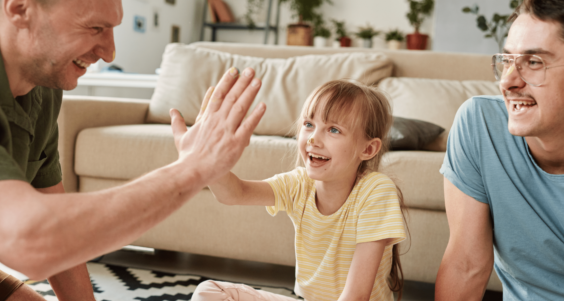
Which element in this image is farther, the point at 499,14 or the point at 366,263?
the point at 499,14

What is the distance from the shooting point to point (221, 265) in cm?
207

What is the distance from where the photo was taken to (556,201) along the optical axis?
1.08 metres

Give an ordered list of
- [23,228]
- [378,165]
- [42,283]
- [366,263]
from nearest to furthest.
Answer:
[23,228]
[366,263]
[378,165]
[42,283]

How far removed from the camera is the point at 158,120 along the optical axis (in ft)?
8.39

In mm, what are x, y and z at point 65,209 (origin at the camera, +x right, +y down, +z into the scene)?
(-277, 76, 631)

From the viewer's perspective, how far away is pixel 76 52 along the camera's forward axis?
791 mm

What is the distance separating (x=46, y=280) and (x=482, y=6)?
15.3 ft

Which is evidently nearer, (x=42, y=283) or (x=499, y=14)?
(x=42, y=283)

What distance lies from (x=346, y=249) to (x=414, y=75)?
170 cm

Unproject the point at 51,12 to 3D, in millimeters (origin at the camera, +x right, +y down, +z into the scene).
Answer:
(-345, -207, 743)

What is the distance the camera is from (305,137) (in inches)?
45.8

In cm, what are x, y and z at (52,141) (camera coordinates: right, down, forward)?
(-49, -2, 106)

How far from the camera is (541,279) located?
44.7 inches

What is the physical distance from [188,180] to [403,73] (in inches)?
84.2

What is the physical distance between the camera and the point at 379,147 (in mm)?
1220

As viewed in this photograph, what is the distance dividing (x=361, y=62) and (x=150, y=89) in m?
2.31

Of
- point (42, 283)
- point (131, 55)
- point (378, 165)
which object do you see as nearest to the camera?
point (378, 165)

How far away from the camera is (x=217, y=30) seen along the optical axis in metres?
6.09

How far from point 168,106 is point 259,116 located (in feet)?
6.14

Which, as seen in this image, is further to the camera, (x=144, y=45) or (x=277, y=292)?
(x=144, y=45)

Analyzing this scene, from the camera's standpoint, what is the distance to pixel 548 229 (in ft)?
3.57

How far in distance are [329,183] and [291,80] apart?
4.50ft
